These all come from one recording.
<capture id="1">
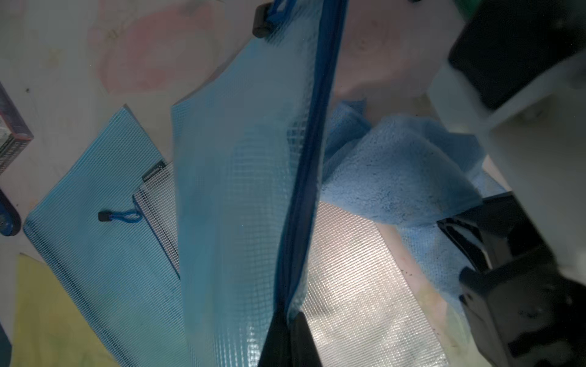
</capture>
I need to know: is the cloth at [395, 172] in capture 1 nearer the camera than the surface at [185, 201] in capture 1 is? yes
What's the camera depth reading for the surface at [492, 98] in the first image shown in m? approximately 0.070 m
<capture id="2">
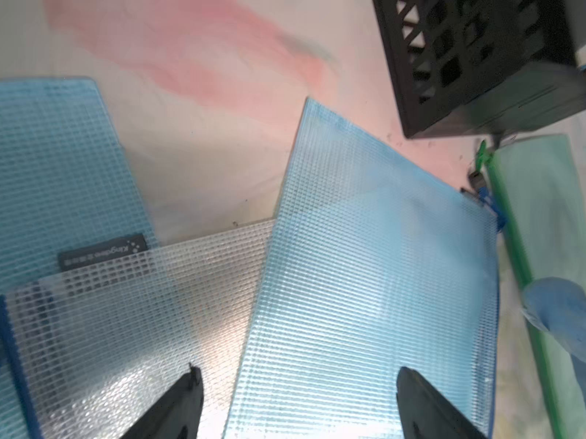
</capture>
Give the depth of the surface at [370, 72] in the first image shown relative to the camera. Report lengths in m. approximately 0.202 m
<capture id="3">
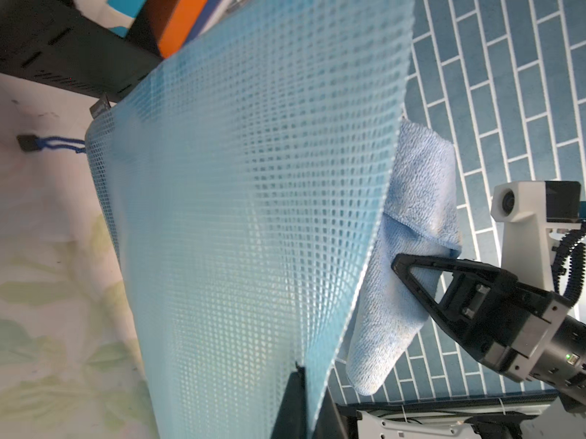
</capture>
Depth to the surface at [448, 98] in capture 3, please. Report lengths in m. approximately 0.508 m
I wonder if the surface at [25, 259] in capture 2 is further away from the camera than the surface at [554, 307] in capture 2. no
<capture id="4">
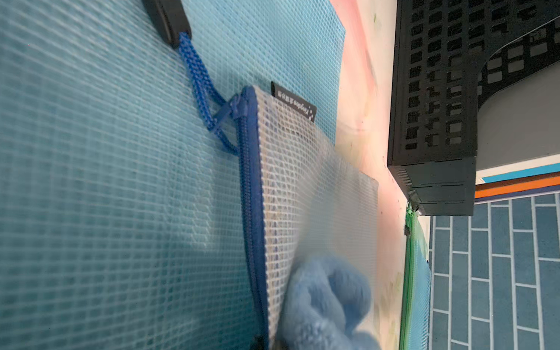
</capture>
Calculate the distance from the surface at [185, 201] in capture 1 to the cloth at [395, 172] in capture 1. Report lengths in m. approximately 0.229 m
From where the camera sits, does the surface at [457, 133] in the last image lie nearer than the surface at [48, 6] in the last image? no
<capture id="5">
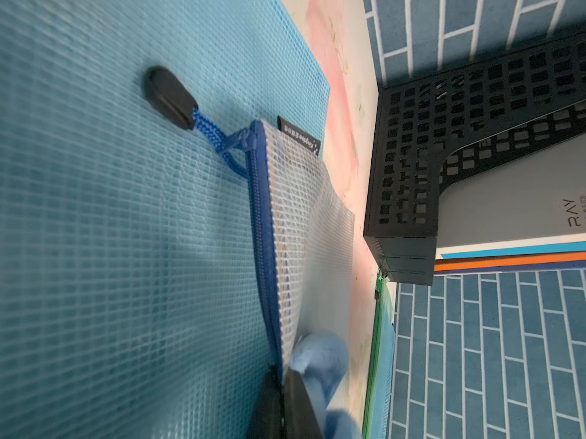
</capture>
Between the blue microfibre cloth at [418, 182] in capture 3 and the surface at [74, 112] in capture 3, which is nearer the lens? the blue microfibre cloth at [418, 182] in capture 3
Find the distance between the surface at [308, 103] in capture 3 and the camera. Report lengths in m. approximately 0.065 m
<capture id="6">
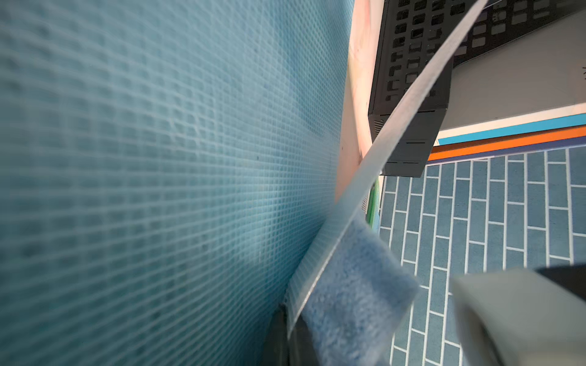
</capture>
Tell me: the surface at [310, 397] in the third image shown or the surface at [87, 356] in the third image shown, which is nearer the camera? the surface at [310, 397] in the third image shown
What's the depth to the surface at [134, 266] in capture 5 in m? approximately 0.075 m
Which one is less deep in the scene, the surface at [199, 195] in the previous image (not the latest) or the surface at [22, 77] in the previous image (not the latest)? the surface at [22, 77] in the previous image (not the latest)
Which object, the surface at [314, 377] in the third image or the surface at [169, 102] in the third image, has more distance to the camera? the surface at [169, 102] in the third image
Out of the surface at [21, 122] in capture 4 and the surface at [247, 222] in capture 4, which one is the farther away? the surface at [247, 222] in capture 4
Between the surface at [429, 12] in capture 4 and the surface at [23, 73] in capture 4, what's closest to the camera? the surface at [23, 73] in capture 4
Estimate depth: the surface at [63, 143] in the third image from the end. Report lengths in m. approximately 0.062 m
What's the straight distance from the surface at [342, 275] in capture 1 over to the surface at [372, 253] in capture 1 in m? approximately 0.040 m
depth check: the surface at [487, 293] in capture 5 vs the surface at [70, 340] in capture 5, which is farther the surface at [487, 293] in capture 5
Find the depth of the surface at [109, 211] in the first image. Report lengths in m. approximately 0.270 m
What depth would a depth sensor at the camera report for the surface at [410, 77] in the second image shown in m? approximately 0.209 m
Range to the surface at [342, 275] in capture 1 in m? approximately 0.231 m
